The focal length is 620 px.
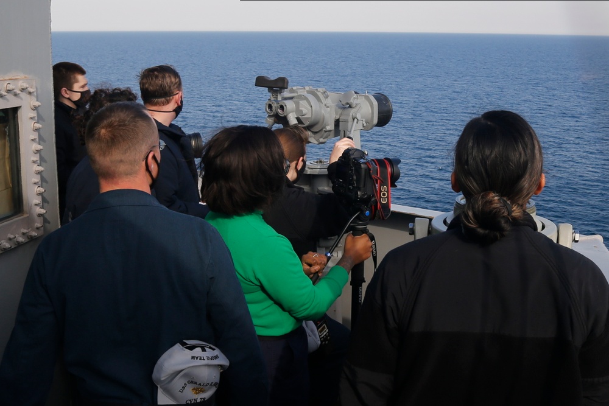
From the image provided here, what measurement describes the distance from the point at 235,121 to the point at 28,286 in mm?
22320

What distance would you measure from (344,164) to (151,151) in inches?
35.8

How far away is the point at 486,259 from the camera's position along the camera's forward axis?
1.31 metres

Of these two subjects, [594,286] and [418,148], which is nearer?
[594,286]

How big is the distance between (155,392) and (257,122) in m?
23.4

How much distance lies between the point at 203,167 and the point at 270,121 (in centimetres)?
168

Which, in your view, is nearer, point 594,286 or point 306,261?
point 594,286

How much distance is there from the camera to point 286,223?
255 cm

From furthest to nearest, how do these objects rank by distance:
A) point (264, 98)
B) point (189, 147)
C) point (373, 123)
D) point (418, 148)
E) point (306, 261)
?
point (264, 98) > point (418, 148) > point (373, 123) > point (189, 147) > point (306, 261)

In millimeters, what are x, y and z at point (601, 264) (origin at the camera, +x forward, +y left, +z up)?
(2184, -1050, -217)

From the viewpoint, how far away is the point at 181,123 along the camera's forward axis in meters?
25.6

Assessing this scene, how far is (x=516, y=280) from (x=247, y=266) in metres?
0.82

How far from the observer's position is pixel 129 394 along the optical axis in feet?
5.19

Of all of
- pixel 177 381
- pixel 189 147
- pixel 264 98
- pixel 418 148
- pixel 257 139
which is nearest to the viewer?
pixel 177 381

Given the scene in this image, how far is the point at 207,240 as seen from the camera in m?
1.57

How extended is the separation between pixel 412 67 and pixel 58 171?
6335 cm

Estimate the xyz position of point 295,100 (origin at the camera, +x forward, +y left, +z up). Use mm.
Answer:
(3525, 54, 583)

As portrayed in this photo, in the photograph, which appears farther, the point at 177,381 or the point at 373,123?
the point at 373,123

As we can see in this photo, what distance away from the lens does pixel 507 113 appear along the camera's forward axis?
53.6 inches

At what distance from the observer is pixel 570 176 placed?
15.8 meters

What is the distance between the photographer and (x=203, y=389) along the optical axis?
5.11 feet

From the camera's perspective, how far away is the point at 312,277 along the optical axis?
2.35 m

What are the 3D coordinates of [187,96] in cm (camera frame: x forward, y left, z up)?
(3703, 702, 638)
